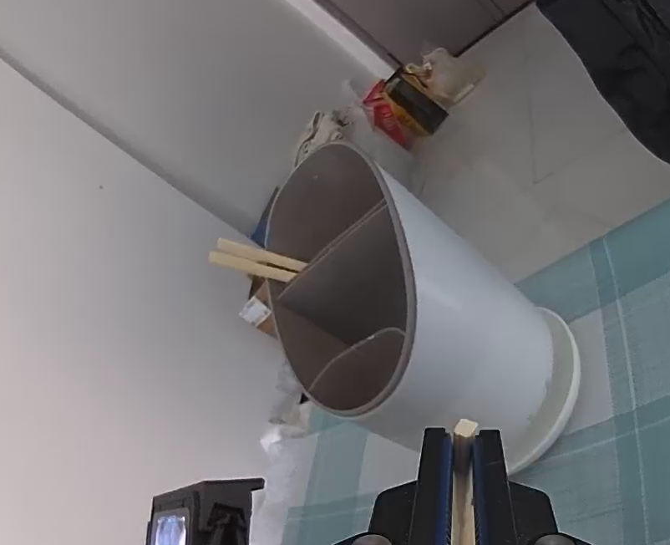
[request] How far from the camera would you say the spot at column 241, row 133 is?
[A] 0.66 meters
[B] 1.79 meters
[C] 0.40 meters
[D] 1.08 meters
[reply] [B] 1.79 meters
[request] distance from camera to the spot at column 179, row 451?
[A] 1.15 meters
[B] 2.45 meters
[reply] [A] 1.15 meters
[request] What's farther from the viewpoint: the spot at column 483, row 174 or the spot at column 652, row 497?
[A] the spot at column 652, row 497
[B] the spot at column 483, row 174
[reply] [B] the spot at column 483, row 174
[request] what is distance of the spot at column 367, row 66 to the camera
[A] 2.56 meters
[B] 14.35 meters
[C] 4.55 meters
[D] 8.08 meters
[reply] [A] 2.56 meters
[request] Depth estimate for the spot at column 236, row 176, please.
[A] 2.37 meters
[B] 1.20 meters
[C] 3.34 meters
[D] 1.69 meters
[reply] [D] 1.69 meters
